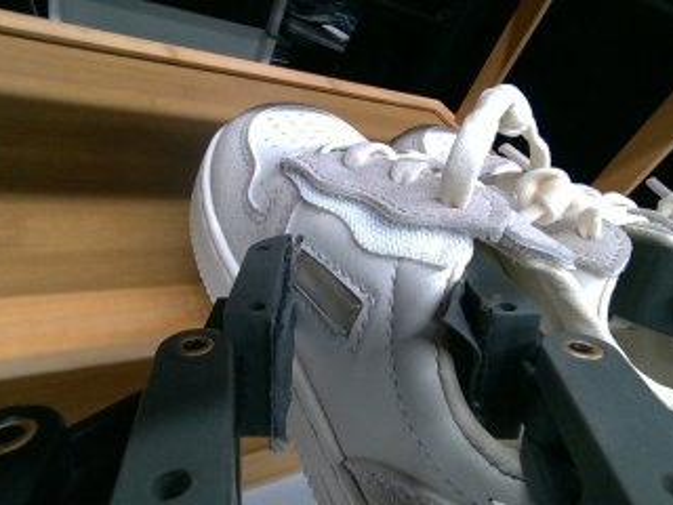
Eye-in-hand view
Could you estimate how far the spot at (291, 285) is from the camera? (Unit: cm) The depth is 9.3 cm.
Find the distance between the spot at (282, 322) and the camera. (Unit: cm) It's about 8.1 cm away.
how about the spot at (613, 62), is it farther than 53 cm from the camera Yes.
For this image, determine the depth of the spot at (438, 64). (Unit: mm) Close to 1436 mm.
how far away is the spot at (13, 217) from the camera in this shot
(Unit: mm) Roughly 154 mm from the viewpoint.
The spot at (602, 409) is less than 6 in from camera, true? Yes.
